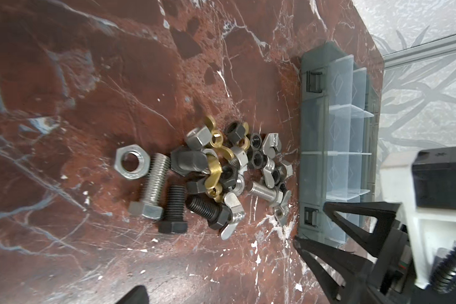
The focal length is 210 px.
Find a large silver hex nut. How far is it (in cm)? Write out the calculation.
Pixel: (133, 149)
Edges: (129, 179), (135, 144)
Size in the image = sqrt((135 - 129)**2 + (179 - 144)**2) = 36 px
Real size ~ 2.5 cm
Distance = focal length * real size / size in the image = 210 * 2.5 / 36 = 14.6 cm
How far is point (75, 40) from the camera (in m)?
0.141
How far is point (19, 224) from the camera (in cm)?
12.8
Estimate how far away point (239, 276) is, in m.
0.265
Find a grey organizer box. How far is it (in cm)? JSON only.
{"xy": [341, 82], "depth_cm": 33.0}
